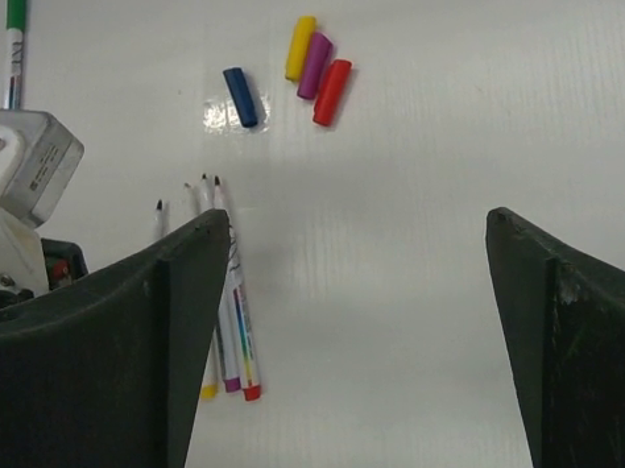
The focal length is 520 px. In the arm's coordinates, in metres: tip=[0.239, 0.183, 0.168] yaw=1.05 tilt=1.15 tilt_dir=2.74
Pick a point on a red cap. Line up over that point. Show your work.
Red cap: at (332, 86)
Spot straight below the gripper: (430, 254)
Gap right in the picture ≈ -0.053 m
Gap up in the picture ≈ 0.101 m
Picture right, in the arm's axes = (cos(yaw), sin(yaw)) = (cos(1.05), sin(1.05)) = (0.498, 0.867)
Picture up, in the arm's axes = (-sin(yaw), cos(yaw)) = (-0.867, 0.498)
Move = gap right × picture right + gap up × picture up = -0.053 × (0.498, 0.867) + 0.101 × (-0.867, 0.498) = (-0.114, 0.004) m
Target = tip + move = (0.239, 0.183) + (-0.114, 0.004) = (0.125, 0.187) m
Length of the move = √((-0.114)² + 0.004²) = 0.114 m
Lined up before the move (within 0.02 m)? 0.114 ≥ 0.02, so no
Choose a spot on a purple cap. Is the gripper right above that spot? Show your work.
Purple cap: at (318, 46)
Spot straight below the gripper: (430, 254)
Gap right in the picture ≈ -0.063 m
Gap up in the picture ≈ 0.128 m
Picture right, in the arm's axes = (cos(yaw), sin(yaw)) = (cos(1.05), sin(1.05)) = (0.498, 0.867)
Picture up, in the arm's axes = (-sin(yaw), cos(yaw)) = (-0.867, 0.498)
Move = gap right × picture right + gap up × picture up = -0.063 × (0.498, 0.867) + 0.128 × (-0.867, 0.498) = (-0.142, 0.009) m
Target = tip + move = (0.239, 0.183) + (-0.142, 0.009) = (0.097, 0.192) m
Length of the move = √((-0.142)² + 0.009²) = 0.142 m
Lined up (within 0.02 m)? 0.142 ≥ 0.02, so no
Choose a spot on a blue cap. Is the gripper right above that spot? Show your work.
Blue cap: at (236, 79)
Spot straight below the gripper: (430, 254)
Gap right in the picture ≈ -0.117 m
Gap up in the picture ≈ 0.112 m
Picture right, in the arm's axes = (cos(yaw), sin(yaw)) = (cos(1.05), sin(1.05)) = (0.498, 0.867)
Picture up, in the arm's axes = (-sin(yaw), cos(yaw)) = (-0.867, 0.498)
Move = gap right × picture right + gap up × picture up = -0.117 × (0.498, 0.867) + 0.112 × (-0.867, 0.498) = (-0.155, -0.046) m
Target = tip + move = (0.239, 0.183) + (-0.155, -0.046) = (0.084, 0.137) m
Length of the move = √((-0.155)² + (-0.046)²) = 0.162 m
Lined up (within 0.02 m)? 0.162 ≥ 0.02, so no
